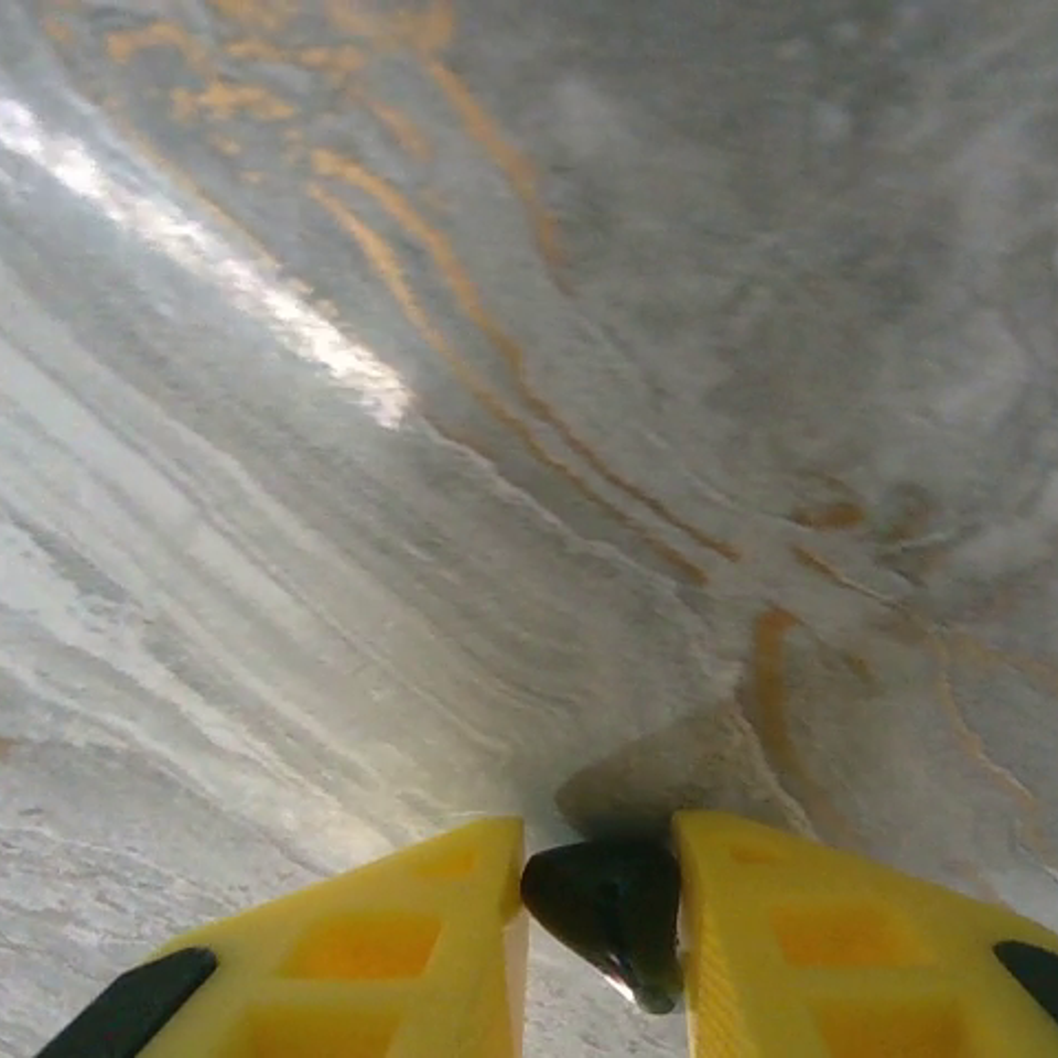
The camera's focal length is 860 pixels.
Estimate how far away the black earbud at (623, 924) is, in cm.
8.9
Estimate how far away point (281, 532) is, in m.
0.075
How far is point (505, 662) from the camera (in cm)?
8.1
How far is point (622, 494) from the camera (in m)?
0.070
